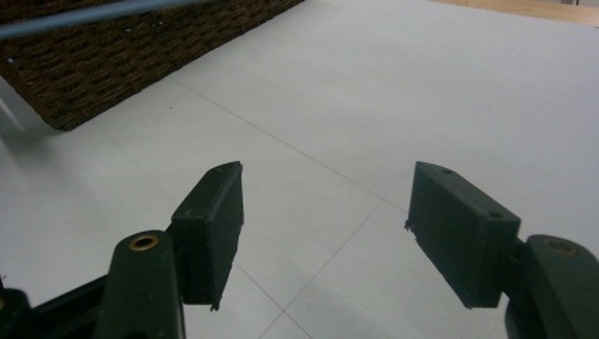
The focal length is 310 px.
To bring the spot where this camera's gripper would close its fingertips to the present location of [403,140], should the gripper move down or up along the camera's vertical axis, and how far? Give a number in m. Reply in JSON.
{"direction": "up", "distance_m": 0.028}

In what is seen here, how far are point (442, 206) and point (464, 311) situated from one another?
0.324 feet

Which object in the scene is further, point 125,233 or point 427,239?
point 125,233

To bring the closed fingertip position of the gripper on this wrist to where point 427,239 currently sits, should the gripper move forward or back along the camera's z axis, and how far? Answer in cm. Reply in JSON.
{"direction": "back", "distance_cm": 2.0}

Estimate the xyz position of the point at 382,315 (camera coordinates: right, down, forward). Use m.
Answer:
(0.042, 0.074, 0.153)

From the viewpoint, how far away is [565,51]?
28.0cm

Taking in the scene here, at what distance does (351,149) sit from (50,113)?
10.95 inches

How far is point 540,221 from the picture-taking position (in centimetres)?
17.6

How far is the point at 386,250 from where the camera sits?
176 millimetres

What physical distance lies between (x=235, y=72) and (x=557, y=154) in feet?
0.956

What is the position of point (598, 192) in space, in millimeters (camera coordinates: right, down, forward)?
(179, 14, 182)

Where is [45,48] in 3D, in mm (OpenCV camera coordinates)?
(-218, -104, 263)

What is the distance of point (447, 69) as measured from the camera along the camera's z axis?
0.937 feet

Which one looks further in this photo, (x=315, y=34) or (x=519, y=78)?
(x=315, y=34)

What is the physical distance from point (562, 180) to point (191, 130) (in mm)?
279

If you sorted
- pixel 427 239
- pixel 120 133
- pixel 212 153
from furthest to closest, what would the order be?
1. pixel 120 133
2. pixel 212 153
3. pixel 427 239

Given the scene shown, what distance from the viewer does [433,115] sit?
247 mm

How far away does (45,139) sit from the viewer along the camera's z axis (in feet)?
0.972

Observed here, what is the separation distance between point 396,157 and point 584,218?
110 mm

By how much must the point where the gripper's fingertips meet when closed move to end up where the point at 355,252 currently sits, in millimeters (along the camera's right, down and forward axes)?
(24, 42, 66)

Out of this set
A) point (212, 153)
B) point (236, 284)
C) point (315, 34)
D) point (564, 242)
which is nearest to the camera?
point (564, 242)

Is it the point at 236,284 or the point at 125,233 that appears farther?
the point at 125,233

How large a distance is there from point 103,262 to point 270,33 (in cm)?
31.4

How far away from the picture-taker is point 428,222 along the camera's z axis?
9.0cm

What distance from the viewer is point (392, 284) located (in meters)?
0.163

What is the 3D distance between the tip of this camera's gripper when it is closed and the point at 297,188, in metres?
0.104

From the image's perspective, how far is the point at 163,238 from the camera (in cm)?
6.8
